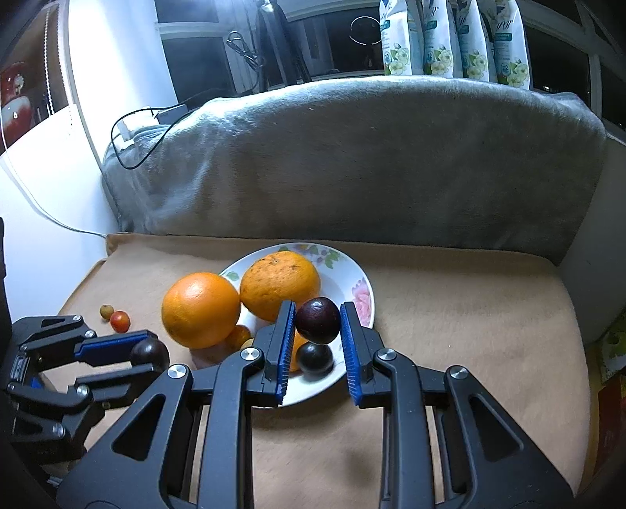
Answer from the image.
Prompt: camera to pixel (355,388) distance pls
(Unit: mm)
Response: Approximately 72 millimetres.

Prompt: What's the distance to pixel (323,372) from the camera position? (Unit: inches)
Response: Approximately 6.3 inches.

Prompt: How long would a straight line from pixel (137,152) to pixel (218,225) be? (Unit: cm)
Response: Approximately 19.7 centimetres.

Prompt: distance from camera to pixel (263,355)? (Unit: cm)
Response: Approximately 7.8 centimetres.

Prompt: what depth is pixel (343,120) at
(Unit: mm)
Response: Approximately 188 millimetres.

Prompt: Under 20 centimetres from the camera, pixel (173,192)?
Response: No.

